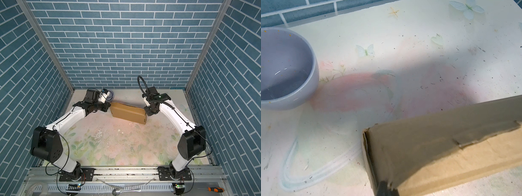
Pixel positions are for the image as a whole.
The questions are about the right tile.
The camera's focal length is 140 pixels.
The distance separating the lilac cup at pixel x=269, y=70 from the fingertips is 11.4 in.
